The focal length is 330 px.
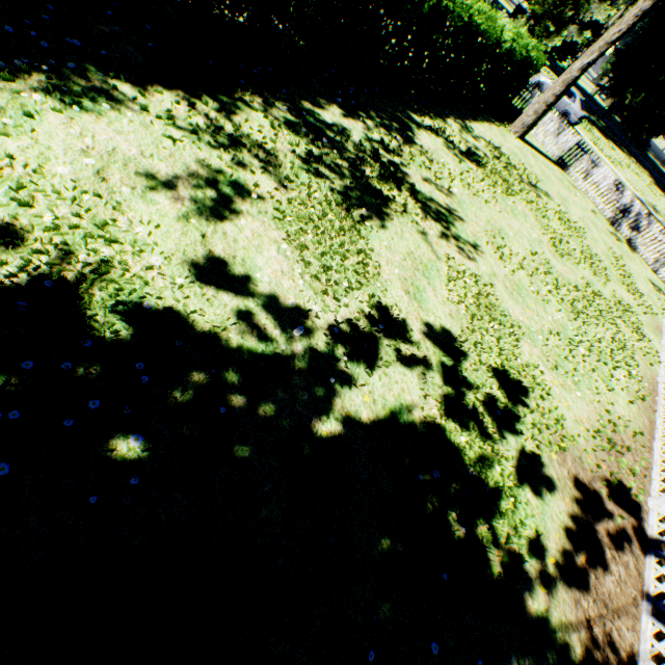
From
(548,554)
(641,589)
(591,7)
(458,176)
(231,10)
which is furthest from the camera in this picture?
(591,7)

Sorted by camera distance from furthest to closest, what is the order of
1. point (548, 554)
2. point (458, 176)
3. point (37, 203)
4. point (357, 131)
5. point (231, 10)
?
1. point (458, 176)
2. point (357, 131)
3. point (231, 10)
4. point (548, 554)
5. point (37, 203)

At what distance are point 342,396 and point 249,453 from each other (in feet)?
4.21

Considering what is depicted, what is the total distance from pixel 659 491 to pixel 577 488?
2.49 m

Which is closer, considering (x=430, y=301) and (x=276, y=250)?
(x=276, y=250)

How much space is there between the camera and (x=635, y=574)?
507 centimetres

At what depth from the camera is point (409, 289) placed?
5.69m

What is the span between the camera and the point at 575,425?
6211mm

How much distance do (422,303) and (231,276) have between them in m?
3.22

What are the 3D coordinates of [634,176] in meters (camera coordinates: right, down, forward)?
(29.36, -15.21, 32.34)

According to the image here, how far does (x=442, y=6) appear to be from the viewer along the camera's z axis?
28.8 ft

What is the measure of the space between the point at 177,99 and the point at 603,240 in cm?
1642

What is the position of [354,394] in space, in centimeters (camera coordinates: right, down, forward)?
(28, 76, 411)

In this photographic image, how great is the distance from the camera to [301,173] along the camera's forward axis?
226 inches

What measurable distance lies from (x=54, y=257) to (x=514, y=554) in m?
6.04

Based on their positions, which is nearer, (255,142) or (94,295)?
(94,295)

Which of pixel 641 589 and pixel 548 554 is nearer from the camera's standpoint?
pixel 548 554

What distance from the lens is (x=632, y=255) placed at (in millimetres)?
15422

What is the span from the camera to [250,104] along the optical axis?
5.97 metres

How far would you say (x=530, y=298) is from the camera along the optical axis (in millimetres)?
7852

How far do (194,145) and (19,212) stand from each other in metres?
2.43

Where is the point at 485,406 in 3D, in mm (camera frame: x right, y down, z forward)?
(2357, 1142, 5113)

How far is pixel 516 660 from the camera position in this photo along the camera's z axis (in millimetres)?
3514
